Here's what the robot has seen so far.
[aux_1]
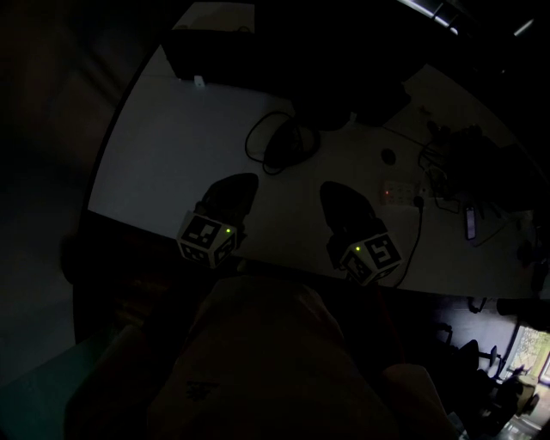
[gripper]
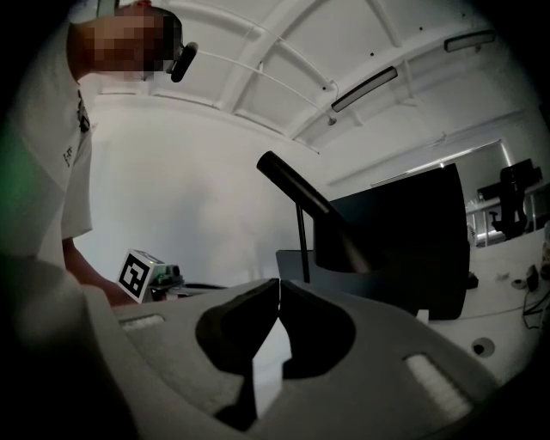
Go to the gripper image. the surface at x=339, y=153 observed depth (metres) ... 3.1
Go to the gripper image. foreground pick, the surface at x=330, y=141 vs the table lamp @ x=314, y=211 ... table lamp @ x=314, y=211
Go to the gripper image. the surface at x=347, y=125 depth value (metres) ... 2.7
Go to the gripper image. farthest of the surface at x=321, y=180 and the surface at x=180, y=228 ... surface at x=321, y=180
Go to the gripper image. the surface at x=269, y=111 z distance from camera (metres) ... 2.3
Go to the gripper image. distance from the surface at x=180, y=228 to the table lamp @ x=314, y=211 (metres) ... 1.5
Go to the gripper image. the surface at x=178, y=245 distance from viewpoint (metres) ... 1.2
